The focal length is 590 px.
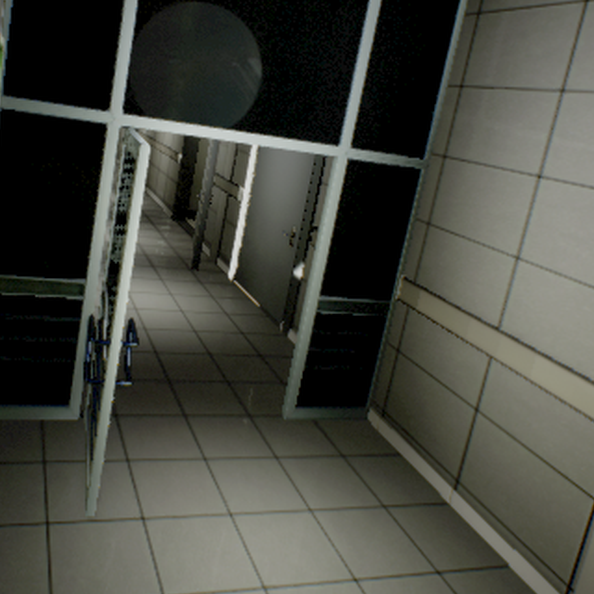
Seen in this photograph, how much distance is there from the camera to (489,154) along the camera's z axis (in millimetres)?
3946

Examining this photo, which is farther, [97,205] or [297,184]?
[297,184]

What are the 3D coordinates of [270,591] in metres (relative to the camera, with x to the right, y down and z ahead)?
(-0.17, 1.37, 3.12)

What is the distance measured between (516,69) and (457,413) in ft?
7.15

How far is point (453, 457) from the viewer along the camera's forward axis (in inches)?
166

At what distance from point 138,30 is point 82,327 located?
6.29 ft

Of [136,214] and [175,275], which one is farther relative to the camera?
[175,275]

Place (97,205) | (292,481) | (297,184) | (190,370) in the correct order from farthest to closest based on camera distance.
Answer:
1. (297,184)
2. (190,370)
3. (292,481)
4. (97,205)

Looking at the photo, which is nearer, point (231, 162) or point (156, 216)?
point (231, 162)

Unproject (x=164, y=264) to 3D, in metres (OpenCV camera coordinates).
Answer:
(-1.78, -0.44, 7.71)

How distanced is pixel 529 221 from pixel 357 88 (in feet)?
4.44

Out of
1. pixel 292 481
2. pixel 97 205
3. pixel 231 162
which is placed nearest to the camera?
pixel 97 205

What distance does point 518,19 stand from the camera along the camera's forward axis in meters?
3.72

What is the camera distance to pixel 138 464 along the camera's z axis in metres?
3.71

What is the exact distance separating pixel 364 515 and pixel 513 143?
238 centimetres

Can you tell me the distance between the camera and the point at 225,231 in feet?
26.4

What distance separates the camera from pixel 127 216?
9.68 ft

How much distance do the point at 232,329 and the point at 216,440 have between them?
2052 millimetres

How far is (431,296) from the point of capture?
434 cm

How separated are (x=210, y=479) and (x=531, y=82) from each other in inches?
120

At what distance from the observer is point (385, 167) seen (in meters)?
4.33

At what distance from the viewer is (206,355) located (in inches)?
213

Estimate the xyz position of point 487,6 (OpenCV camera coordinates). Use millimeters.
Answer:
(1236, -1930, 3943)
